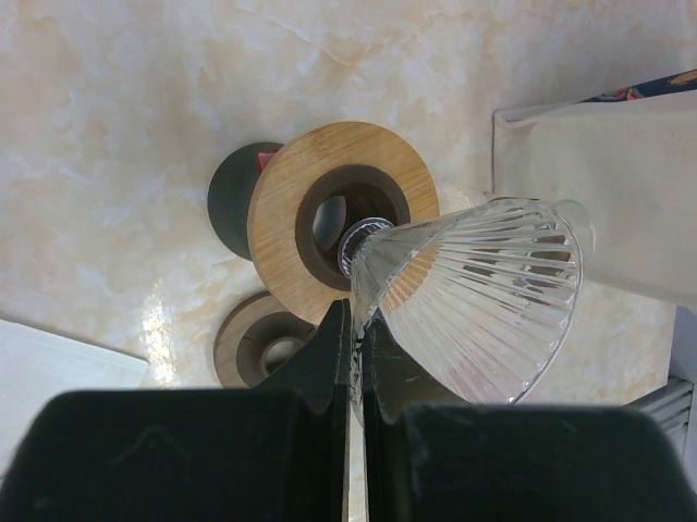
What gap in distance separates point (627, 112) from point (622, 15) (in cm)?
23.5

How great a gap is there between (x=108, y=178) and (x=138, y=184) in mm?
18

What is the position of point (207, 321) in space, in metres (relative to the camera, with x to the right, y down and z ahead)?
(-0.112, 0.046, 0.323)

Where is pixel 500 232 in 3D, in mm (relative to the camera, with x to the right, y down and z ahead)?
(54, -11, 158)

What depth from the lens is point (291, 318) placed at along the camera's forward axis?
33.9cm

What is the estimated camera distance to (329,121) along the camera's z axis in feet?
1.109

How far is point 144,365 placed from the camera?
0.307 m

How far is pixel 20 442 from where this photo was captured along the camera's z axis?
0.279 m

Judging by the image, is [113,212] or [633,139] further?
[633,139]

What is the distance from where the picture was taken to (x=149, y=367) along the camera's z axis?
1.019 feet

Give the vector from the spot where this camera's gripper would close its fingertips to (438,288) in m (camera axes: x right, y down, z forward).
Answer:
(0.036, -0.007, 0.040)

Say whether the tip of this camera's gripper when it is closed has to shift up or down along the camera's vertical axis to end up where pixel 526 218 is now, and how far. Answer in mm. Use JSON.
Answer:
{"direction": "up", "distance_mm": 34}

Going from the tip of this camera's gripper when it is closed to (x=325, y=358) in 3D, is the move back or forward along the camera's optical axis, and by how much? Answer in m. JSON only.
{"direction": "back", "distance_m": 0.054}

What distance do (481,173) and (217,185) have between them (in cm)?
25.3

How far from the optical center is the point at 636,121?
312 mm

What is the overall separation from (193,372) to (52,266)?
4.77 inches

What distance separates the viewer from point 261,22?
0.990 ft

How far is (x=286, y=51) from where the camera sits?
0.313m

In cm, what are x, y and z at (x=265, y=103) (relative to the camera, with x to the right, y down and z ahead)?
(-6.6, -11.7, 31.3)

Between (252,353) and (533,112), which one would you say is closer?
(252,353)

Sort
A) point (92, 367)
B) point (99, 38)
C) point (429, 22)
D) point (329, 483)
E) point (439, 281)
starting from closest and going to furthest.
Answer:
point (329, 483) < point (439, 281) < point (99, 38) < point (92, 367) < point (429, 22)

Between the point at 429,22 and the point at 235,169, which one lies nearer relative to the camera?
the point at 235,169

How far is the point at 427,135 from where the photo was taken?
382 mm

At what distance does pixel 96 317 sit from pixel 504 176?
367 millimetres

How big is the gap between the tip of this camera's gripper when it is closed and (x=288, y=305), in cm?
5.9

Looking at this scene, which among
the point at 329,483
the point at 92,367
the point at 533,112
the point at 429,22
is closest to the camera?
the point at 329,483

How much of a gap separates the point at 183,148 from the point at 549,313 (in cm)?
25.3
